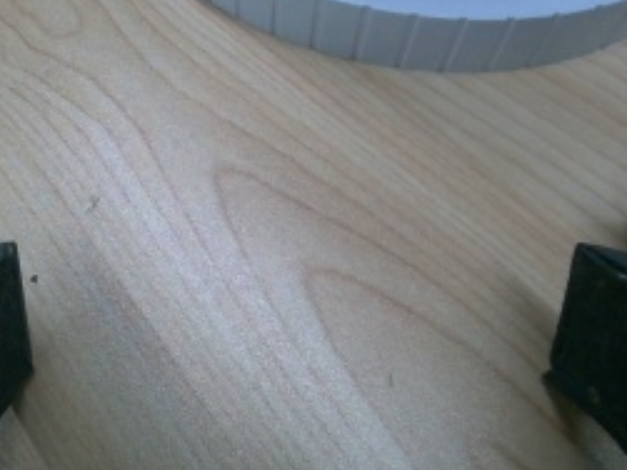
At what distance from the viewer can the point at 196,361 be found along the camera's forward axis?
9.4 centimetres

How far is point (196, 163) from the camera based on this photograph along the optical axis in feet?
0.368

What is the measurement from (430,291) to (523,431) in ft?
0.090

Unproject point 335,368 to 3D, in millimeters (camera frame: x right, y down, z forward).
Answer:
(4, 23, 97)

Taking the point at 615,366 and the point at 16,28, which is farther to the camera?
the point at 16,28

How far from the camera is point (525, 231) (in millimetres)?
114

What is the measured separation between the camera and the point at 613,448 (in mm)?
97

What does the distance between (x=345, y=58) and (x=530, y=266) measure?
0.200 ft

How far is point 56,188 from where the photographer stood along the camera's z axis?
10.6cm

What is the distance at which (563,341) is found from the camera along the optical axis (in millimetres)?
88

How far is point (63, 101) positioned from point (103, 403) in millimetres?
68

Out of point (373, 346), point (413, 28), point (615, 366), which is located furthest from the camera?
point (413, 28)

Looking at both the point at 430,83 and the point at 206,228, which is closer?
the point at 206,228

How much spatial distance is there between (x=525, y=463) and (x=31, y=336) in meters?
0.087

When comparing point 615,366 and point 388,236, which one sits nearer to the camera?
point 615,366

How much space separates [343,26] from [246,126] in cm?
3.2

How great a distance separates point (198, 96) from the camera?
12.0 cm

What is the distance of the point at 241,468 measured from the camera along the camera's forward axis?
8.8 centimetres

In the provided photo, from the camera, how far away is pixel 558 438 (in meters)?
0.096

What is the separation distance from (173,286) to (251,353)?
0.019 meters

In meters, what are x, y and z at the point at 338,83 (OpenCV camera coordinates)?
(0.005, -0.035, 0.126)

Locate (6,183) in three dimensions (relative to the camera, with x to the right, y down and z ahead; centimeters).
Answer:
(-6.3, -1.1, 10.5)

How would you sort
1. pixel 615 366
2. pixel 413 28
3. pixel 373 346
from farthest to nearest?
1. pixel 413 28
2. pixel 373 346
3. pixel 615 366
